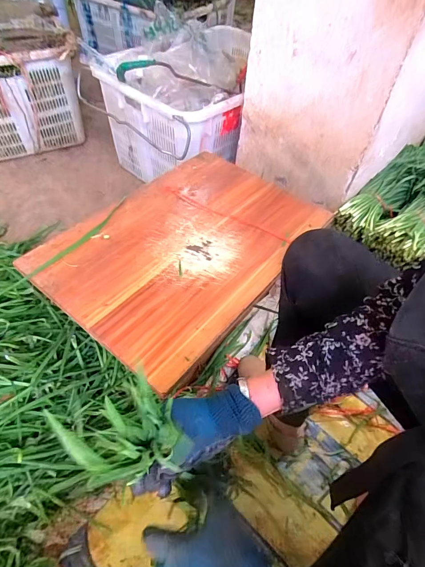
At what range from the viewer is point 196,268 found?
644 millimetres

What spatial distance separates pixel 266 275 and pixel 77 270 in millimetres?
352

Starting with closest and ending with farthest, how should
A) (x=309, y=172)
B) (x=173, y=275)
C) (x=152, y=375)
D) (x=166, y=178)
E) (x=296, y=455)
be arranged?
1. (x=152, y=375)
2. (x=173, y=275)
3. (x=296, y=455)
4. (x=166, y=178)
5. (x=309, y=172)

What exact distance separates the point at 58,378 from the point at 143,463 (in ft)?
1.546

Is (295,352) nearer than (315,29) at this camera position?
Yes

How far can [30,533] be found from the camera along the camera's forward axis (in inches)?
23.64

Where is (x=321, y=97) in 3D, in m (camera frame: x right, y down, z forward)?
(0.260, -0.444, 0.808)

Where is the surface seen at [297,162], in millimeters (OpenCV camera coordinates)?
(240, -343, 958)

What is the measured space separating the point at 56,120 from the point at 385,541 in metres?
1.441

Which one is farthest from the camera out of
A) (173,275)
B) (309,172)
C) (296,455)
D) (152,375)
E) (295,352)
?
(309,172)

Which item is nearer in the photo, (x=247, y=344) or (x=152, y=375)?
(x=152, y=375)

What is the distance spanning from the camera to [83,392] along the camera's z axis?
0.739 m

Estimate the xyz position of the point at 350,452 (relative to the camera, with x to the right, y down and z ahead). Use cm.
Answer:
(29.7, 36.3, 72.9)

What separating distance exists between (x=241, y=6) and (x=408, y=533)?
9.021 ft

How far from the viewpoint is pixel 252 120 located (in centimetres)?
96.4

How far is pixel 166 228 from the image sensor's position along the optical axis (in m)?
0.706

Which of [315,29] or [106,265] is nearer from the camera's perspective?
[106,265]

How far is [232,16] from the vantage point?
2.298 meters

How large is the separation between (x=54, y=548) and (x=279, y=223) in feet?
2.455

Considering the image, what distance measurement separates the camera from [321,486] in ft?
2.239

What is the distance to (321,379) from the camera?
36.5cm

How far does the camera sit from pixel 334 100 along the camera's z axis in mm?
796

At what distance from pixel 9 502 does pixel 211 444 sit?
47.1 centimetres
